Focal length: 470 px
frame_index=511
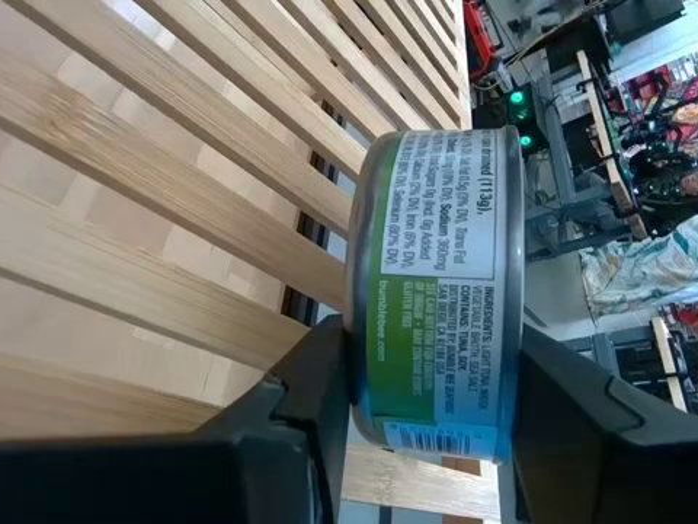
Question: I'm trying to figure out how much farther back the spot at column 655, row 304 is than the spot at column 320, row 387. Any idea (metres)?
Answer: around 3.59 m

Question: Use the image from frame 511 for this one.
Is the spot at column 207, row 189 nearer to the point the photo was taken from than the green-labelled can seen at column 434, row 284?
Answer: no

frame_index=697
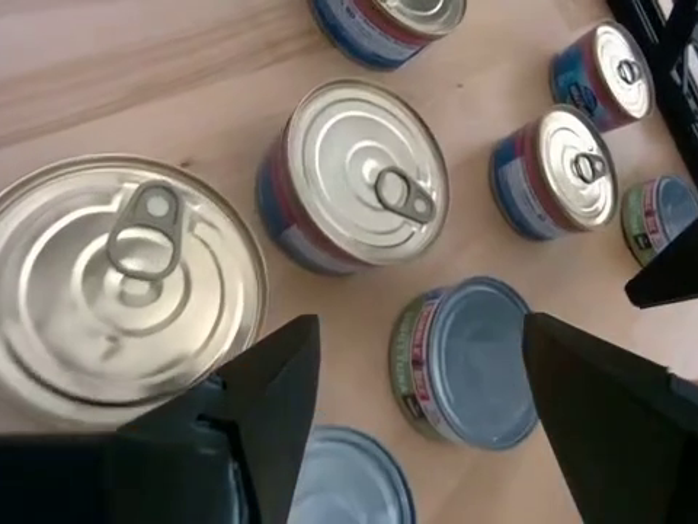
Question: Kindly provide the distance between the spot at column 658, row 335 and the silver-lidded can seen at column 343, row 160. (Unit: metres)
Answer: around 0.35 m

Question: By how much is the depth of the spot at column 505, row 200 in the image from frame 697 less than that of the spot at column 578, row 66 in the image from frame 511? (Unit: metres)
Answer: 2.87 m

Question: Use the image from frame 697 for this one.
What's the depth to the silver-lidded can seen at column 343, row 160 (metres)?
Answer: around 0.21 m

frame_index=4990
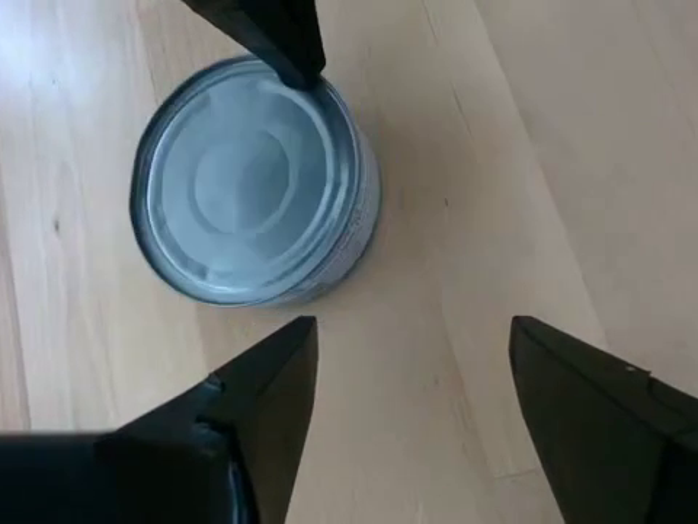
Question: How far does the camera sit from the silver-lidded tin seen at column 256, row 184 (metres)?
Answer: around 0.18 m

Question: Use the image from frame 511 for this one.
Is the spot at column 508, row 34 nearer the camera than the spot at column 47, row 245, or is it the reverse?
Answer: the spot at column 47, row 245

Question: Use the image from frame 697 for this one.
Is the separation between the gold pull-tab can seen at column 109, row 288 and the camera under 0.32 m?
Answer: yes

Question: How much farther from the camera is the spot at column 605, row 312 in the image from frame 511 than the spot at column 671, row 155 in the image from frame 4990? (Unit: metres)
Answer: 3.61 m

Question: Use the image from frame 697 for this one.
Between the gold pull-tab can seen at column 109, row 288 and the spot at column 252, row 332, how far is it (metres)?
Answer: around 0.05 m

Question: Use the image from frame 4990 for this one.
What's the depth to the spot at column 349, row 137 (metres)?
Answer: around 0.17 m

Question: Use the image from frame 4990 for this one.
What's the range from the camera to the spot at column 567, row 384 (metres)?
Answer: around 0.08 m

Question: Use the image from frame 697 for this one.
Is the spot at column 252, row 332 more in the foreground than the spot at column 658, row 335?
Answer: yes

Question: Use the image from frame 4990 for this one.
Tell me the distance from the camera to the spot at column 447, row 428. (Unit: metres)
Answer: around 0.16 m

